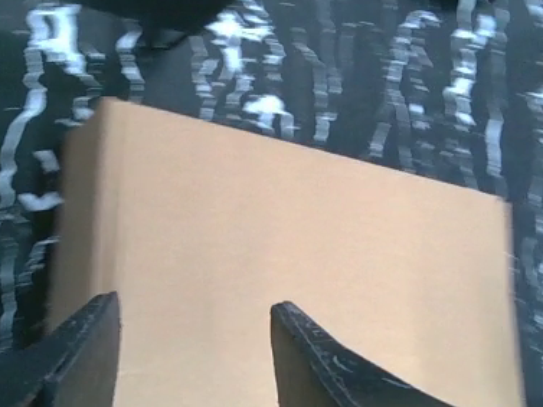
Question: What is the depth value of the spot at pixel (126,226)? Report lengths in cm. Tell me briefly.
Answer: Maybe 21.5 cm.

Question: What's the camera's distance to the spot at pixel (306,279)? Report lengths in cm. Tell me briefly.
Answer: 26.2 cm.

Question: Could you figure out which of the spot at pixel (91,361) and the spot at pixel (277,263) is farther away? Answer in a sentence.
Answer: My answer is the spot at pixel (277,263).

Question: Which is at less depth: the spot at pixel (320,127) or the spot at pixel (9,373)? Answer in a sentence.
Answer: It's the spot at pixel (9,373).

Question: Range to the spot at pixel (477,35)? Report lengths in cm. Tell me briefly.
Answer: About 49.3 cm from the camera.

Question: Now find how far the spot at pixel (9,373) is from the spot at pixel (320,127). Report lengths in cm. Tell me briefly.
Answer: Roughly 30.6 cm in a straight line.

